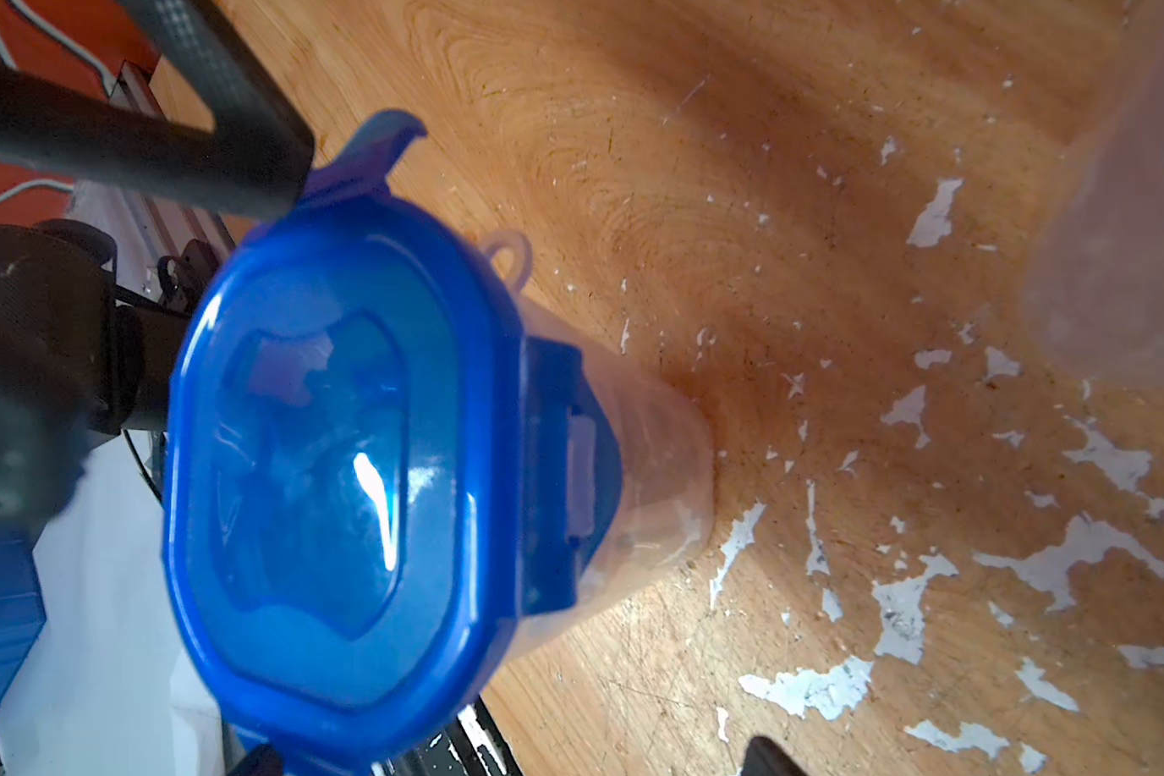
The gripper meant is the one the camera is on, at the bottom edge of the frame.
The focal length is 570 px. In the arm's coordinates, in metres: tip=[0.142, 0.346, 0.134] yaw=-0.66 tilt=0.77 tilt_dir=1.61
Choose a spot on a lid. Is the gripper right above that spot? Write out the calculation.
Lid: at (360, 563)
Going straight down, the gripper lands at: (705, 636)
Error right in the image: about -0.017 m
Error up in the image: about 0.033 m
Image right, in the arm's axes = (cos(yaw), sin(yaw)) = (cos(-0.66), sin(-0.66)) = (0.790, -0.613)
Image up, in the arm's axes = (-sin(yaw), cos(yaw)) = (0.613, 0.790)
Move = error right * image right + error up * image up = -0.017 * (0.790, -0.613) + 0.033 * (0.613, 0.790) = (0.007, 0.036) m
New position = tip + move = (0.142, 0.346) + (0.007, 0.036) = (0.149, 0.382) m
Distance to move = sqrt(0.007^2 + 0.036^2) = 0.037 m
Lined up (within 0.02 m)? 0.037 >= 0.02, so no
